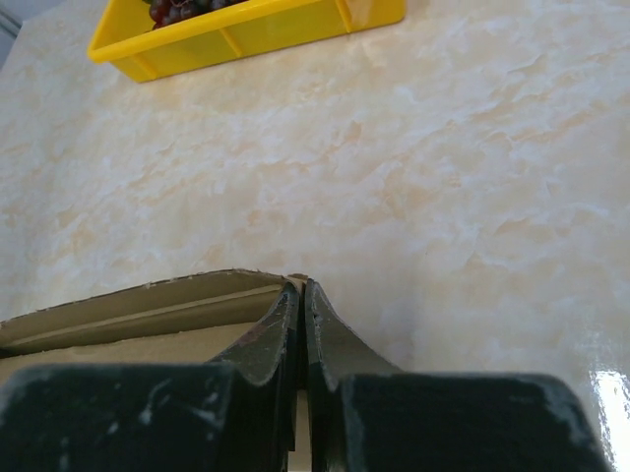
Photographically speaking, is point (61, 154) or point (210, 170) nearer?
point (210, 170)

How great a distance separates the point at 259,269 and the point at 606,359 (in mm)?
232

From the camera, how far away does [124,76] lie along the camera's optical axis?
0.512m

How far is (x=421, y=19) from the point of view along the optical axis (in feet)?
1.125

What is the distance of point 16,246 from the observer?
0.466 m

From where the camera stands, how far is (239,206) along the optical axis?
1.136 ft

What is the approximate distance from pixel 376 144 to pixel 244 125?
14.3 cm

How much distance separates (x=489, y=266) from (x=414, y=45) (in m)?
0.209

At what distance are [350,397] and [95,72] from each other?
0.656 metres

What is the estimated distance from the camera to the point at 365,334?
26.0 cm

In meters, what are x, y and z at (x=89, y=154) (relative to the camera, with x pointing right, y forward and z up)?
(-0.281, 0.476, 0.105)

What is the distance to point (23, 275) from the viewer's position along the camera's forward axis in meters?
0.439

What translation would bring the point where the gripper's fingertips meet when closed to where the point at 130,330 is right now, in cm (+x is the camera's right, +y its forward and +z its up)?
(-8.3, 3.1, -2.3)

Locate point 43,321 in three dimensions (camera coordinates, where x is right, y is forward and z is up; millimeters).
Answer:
(-131, 185, -40)

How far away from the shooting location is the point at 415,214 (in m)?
0.277

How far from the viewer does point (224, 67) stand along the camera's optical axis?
431 mm

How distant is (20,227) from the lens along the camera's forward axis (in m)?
0.479

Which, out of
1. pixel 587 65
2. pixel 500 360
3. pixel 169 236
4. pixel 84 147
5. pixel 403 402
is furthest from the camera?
pixel 84 147

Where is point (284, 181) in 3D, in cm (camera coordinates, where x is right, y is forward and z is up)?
(-2.6, 33.6, 5.0)

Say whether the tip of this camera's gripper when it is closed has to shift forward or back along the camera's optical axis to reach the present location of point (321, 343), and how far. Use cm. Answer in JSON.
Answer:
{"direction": "back", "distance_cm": 6.0}

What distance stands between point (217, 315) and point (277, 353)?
93 mm

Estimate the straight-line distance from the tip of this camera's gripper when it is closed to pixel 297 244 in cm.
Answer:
16.0

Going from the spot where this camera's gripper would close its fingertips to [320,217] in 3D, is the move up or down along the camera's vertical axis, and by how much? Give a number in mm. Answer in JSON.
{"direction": "up", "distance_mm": 37}

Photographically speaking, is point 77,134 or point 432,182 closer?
point 432,182

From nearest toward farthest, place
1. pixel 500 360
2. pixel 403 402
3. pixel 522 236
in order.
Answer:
pixel 403 402, pixel 500 360, pixel 522 236

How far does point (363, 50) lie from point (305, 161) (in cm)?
12.2

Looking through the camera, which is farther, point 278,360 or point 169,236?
point 169,236
